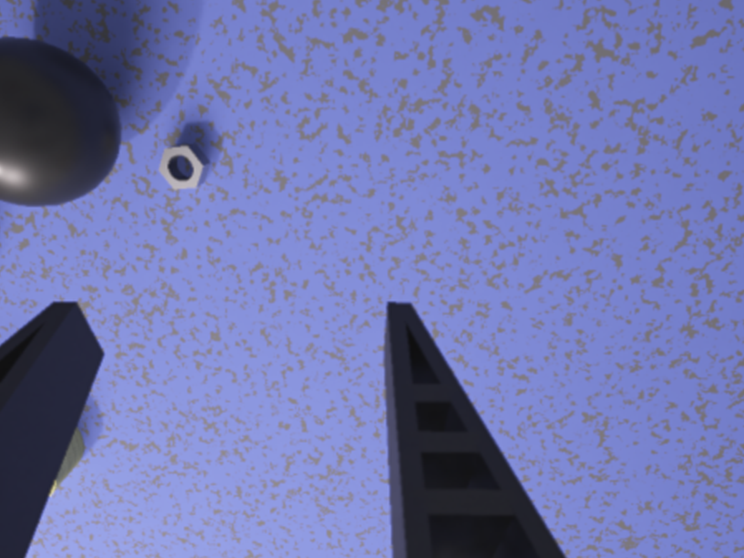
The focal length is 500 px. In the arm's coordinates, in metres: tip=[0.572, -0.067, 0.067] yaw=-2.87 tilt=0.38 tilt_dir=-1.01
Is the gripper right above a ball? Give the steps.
Ball: pixel (24, 121)
Spot straight below the gripper: (322, 206)
Offset right in the image ~ -0.081 m
Offset up in the image ~ 0.038 m
Image right, in the arm's axes = (cos(yaw), sin(yaw)) = (cos(-2.87), sin(-2.87)) = (-0.963, -0.268)
Image up, in the arm's axes = (-sin(yaw), cos(yaw)) = (0.268, -0.963)
Move = offset right * image right + offset up * image up = -0.081 * (-0.963, -0.268) + 0.038 * (0.268, -0.963) = (0.088, -0.015) m
Goal = tip + move = (0.572, -0.067) + (0.088, -0.015) = (0.660, -0.082) m
Distance to move = sqrt(0.088**2 + (-0.015)**2) = 0.089 m
Lined up (within 0.02 m)? 0.089 >= 0.02, so no
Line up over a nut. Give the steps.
Nut: pixel (174, 171)
Spot straight below the gripper: (322, 206)
Offset right in the image ~ -0.058 m
Offset up in the image ~ 0.014 m
Image right, in the arm's axes = (cos(yaw), sin(yaw)) = (cos(-2.87), sin(-2.87)) = (-0.963, -0.268)
Image up, in the arm's axes = (-sin(yaw), cos(yaw)) = (0.268, -0.963)
Move = offset right * image right + offset up * image up = -0.058 * (-0.963, -0.268) + 0.014 * (0.268, -0.963) = (0.060, 0.002) m
Goal = tip + move = (0.572, -0.067) + (0.060, 0.002) = (0.632, -0.065) m
Distance to move = sqrt(0.060**2 + 0.002**2) = 0.060 m
Lined up to begin with (within 0.02 m)? 0.060 >= 0.02, so no
